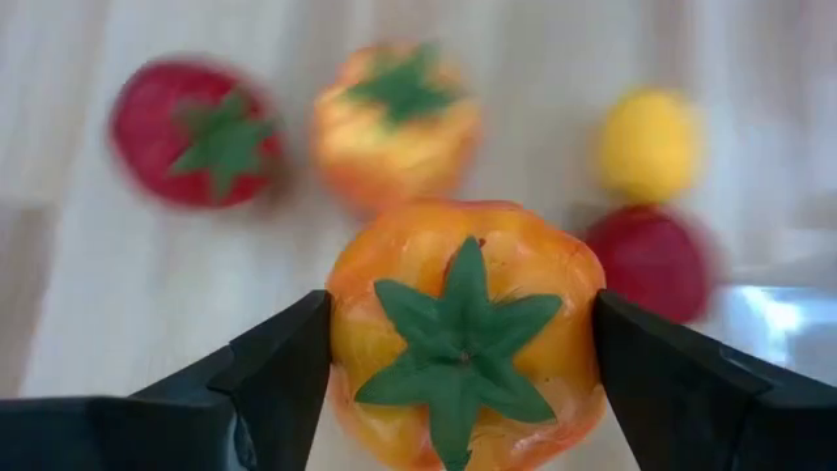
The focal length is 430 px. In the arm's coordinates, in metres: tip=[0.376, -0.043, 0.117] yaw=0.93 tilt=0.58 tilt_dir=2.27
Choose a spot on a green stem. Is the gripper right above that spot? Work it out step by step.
Green stem: pixel (466, 332)
Going straight down, the gripper lands at: (461, 313)
Offset right in the image ≈ -0.004 m
Offset up in the image ≈ -0.005 m
Image right, in the arm's axes = (cos(yaw), sin(yaw)) = (cos(0.93), sin(0.93)) = (0.598, 0.802)
Image up, in the arm's axes = (-sin(yaw), cos(yaw)) = (-0.802, 0.598)
Move = offset right × image right + offset up × image up = -0.004 × (0.598, 0.802) + (-0.005) × (-0.802, 0.598) = (0.002, -0.006) m
Target = tip + move = (0.376, -0.043) + (0.002, -0.006) = (0.378, -0.049) m
Distance to move = √(0.002² + (-0.006)²) = 0.006 m
Lined up (within 0.02 m)? 0.006 < 0.02, so yes
